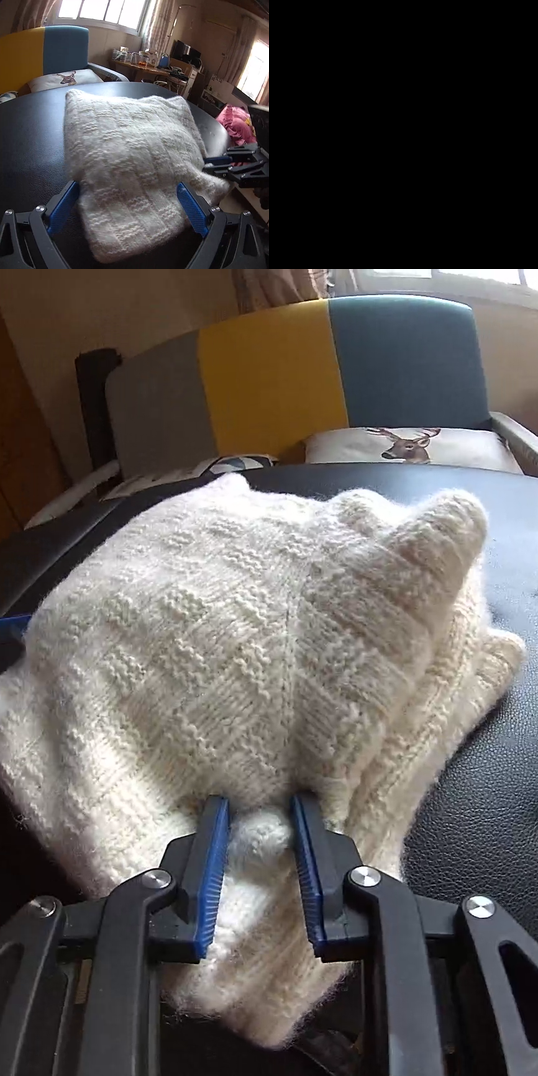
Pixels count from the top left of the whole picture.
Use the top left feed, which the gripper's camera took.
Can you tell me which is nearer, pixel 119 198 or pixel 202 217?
pixel 202 217

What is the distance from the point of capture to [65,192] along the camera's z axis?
0.083m

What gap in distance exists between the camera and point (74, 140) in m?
0.122

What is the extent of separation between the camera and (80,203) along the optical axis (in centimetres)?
9.5

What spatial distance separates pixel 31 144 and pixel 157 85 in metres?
0.688

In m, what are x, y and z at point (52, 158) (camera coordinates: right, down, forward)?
(-0.131, 0.036, 0.172)

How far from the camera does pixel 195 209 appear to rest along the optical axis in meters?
0.073

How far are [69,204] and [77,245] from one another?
0.066 m

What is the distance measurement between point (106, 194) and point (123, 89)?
45.5cm

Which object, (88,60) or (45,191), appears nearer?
(45,191)

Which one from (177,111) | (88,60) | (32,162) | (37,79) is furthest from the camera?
(88,60)

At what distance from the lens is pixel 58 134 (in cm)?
21.6

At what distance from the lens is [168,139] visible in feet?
0.488

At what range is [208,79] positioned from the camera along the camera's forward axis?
2.291m

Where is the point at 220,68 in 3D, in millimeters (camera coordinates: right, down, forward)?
(1879, -1485, 2048)

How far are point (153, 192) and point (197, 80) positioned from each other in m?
2.977

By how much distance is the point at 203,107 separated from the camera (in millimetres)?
2388
